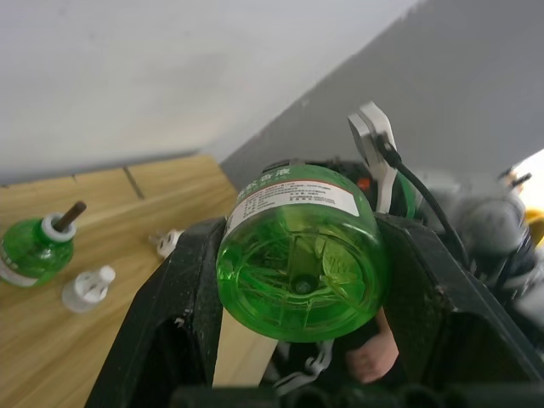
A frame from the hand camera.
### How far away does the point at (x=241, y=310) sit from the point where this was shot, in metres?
Approximately 0.086 metres.

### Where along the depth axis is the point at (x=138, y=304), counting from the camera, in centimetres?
That's 6.3 centimetres.

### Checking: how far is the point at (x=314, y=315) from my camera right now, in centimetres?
Roughly 8.5 centimetres.

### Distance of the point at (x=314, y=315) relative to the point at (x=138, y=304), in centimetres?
Straight line: 4.4 centimetres.

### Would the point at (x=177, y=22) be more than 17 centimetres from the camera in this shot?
yes

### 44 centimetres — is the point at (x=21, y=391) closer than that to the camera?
yes

